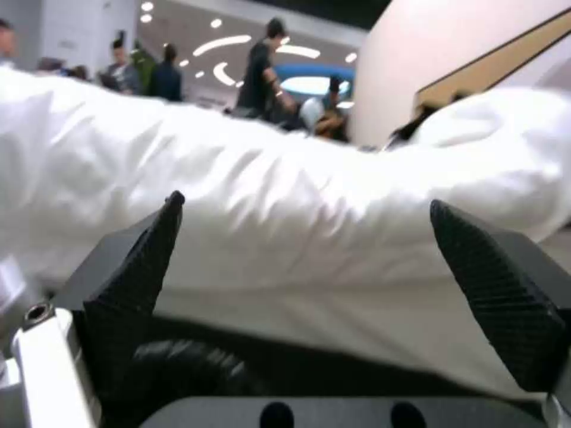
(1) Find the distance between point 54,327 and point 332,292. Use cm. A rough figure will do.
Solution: Roughly 35 cm in a straight line.
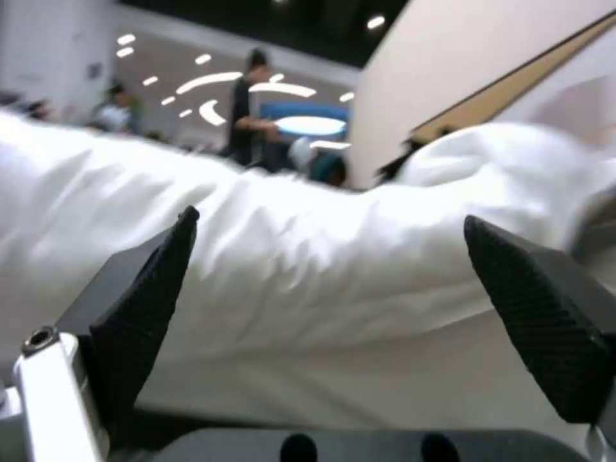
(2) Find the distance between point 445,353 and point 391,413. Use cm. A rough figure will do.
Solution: Roughly 9 cm in a straight line.
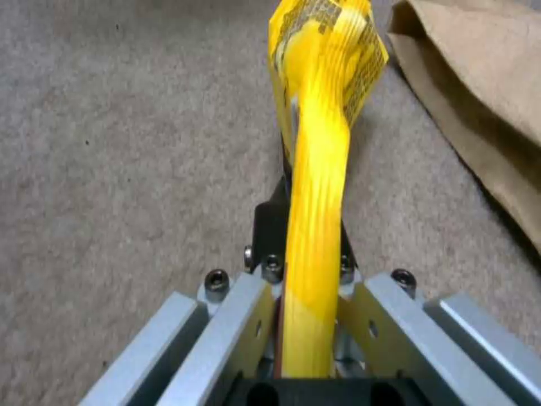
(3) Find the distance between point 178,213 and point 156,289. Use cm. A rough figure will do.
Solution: Roughly 3 cm in a straight line.
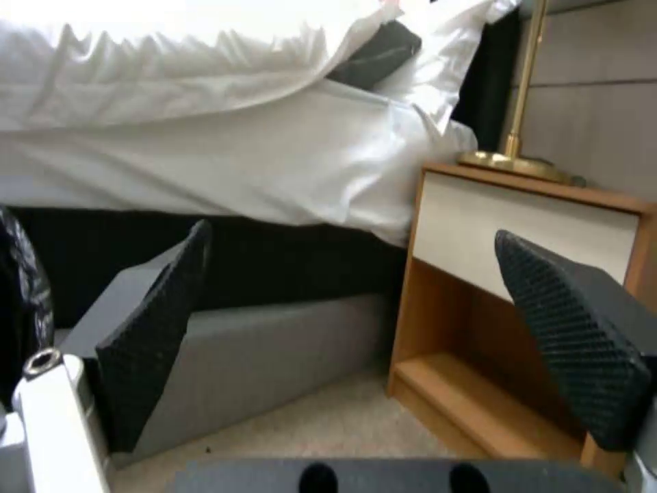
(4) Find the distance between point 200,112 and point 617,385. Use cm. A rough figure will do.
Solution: Roughly 48 cm in a straight line.
